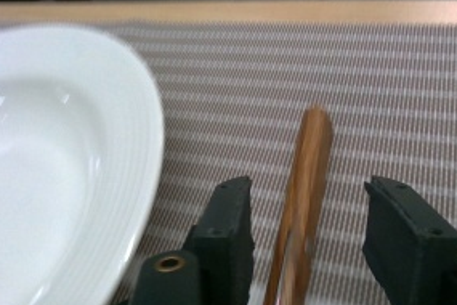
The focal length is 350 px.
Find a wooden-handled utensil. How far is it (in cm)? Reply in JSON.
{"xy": [302, 227], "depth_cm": 12.7}
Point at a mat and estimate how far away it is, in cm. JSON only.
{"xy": [422, 97], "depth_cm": 15.9}
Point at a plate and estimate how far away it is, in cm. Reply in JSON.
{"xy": [37, 154], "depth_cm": 17.7}
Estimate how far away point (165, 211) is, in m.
0.154
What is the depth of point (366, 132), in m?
0.155
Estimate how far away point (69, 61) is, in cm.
17.3
